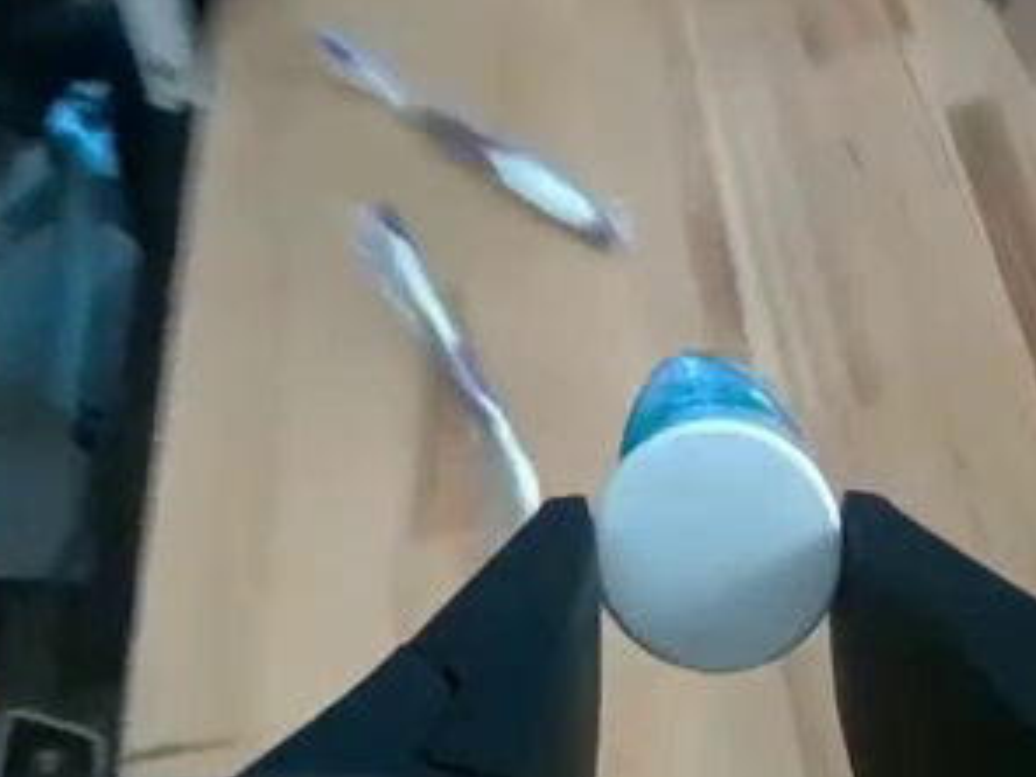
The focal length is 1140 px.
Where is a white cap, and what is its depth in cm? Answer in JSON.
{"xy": [715, 516], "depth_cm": 10.2}
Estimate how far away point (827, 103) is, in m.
0.443
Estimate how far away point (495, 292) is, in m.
0.435
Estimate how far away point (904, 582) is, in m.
0.085
